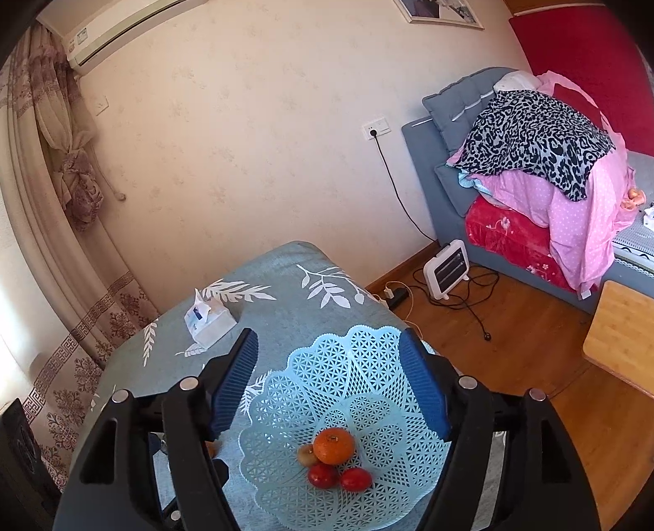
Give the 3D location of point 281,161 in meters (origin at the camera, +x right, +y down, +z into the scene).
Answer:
(-0.226, -0.522, 1.196)

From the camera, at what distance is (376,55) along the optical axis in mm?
1153

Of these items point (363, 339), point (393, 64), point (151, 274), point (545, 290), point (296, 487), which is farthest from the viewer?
point (393, 64)

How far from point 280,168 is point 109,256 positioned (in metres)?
0.992

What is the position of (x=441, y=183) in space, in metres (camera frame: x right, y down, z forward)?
(0.651, -0.471, 1.304)

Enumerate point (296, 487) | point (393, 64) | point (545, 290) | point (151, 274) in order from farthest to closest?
point (393, 64) → point (151, 274) → point (545, 290) → point (296, 487)

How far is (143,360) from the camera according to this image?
0.515 metres

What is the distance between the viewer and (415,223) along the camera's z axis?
1575 mm

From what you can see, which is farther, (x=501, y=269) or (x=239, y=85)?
(x=501, y=269)

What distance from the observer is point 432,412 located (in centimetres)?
7.3

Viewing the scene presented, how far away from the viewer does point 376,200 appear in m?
1.432

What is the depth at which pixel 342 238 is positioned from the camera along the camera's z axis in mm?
1431

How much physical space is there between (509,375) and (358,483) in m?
0.974

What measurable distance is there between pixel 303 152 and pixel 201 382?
1304mm

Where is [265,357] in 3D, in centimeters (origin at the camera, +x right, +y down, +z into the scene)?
(-10.0, 14.8, 38.6)

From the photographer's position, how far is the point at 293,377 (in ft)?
0.922

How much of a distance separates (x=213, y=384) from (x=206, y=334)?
17.38 inches

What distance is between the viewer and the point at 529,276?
3.271ft

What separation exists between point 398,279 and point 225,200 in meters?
1.133

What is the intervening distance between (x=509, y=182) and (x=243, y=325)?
121.7cm

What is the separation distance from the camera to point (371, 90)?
3.998 feet

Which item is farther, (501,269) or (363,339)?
(501,269)

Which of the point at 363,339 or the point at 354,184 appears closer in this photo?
the point at 363,339
